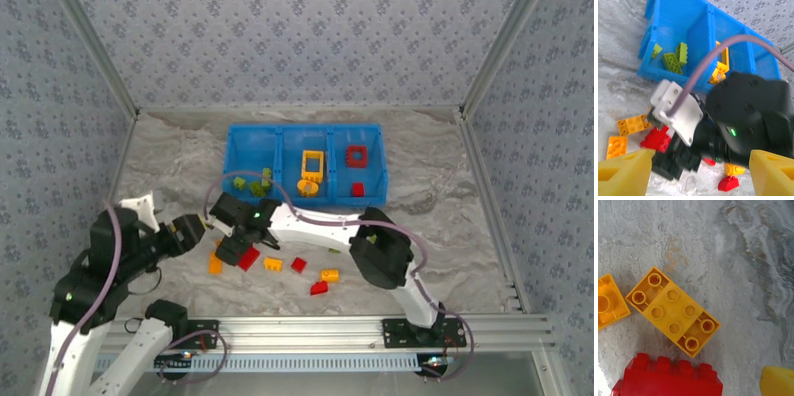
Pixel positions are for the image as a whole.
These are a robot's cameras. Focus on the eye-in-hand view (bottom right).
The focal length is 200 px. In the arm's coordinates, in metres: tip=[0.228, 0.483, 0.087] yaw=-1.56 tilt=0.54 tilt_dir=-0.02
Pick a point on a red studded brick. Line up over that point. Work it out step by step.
Red studded brick: pixel (666, 388)
Spot straight below the gripper: (670, 356)
Gap right in the picture ≈ -0.003 m
Gap up in the picture ≈ -0.016 m
Picture right, in the arm's axes = (cos(yaw), sin(yaw)) = (cos(-1.56), sin(-1.56)) = (0.011, -1.000)
Picture up, in the arm's axes = (-sin(yaw), cos(yaw)) = (1.000, 0.011)
Move = gap right · picture right + gap up · picture up = -0.003 · (0.011, -1.000) + (-0.016) · (1.000, 0.011) = (-0.016, 0.003) m
New position = tip + move = (0.228, 0.483) + (-0.016, 0.003) = (0.212, 0.486) m
Distance to move = √((-0.016)² + 0.003²) = 0.016 m
Lined up before moving (within 0.02 m)? 0.016 < 0.02, so yes
